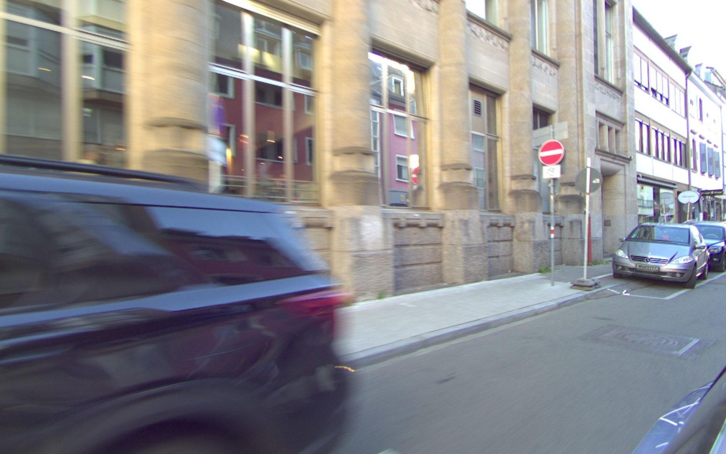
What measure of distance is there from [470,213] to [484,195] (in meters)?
2.72

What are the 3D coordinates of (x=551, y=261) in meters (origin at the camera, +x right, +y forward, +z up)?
(5.88, 12.38, -1.03)

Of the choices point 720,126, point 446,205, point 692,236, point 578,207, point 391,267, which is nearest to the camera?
point 391,267

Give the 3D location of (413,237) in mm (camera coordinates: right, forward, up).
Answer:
(1179, 9170, -235)

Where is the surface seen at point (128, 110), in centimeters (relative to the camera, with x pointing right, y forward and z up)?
(-346, 575, 166)

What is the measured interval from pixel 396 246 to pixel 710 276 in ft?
32.8

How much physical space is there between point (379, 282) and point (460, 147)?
425 cm

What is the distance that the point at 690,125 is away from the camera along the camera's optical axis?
25.8 metres

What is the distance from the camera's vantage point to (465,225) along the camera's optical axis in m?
9.52

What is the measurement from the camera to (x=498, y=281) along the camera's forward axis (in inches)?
386

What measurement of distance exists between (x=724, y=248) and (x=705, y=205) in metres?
19.0

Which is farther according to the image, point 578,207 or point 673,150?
point 673,150

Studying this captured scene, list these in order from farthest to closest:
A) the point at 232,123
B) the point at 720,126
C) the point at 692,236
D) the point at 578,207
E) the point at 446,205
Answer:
the point at 720,126
the point at 578,207
the point at 692,236
the point at 446,205
the point at 232,123

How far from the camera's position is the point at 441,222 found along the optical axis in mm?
9708

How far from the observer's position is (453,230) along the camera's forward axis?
9646mm

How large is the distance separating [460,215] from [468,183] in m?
0.76

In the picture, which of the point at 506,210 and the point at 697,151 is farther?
the point at 697,151

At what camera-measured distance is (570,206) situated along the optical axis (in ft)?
46.1

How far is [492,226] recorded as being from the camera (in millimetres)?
11268

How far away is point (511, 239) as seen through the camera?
11.9 meters

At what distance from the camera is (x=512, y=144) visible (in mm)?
12184

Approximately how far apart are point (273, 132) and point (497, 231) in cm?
691

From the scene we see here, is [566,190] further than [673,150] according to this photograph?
No
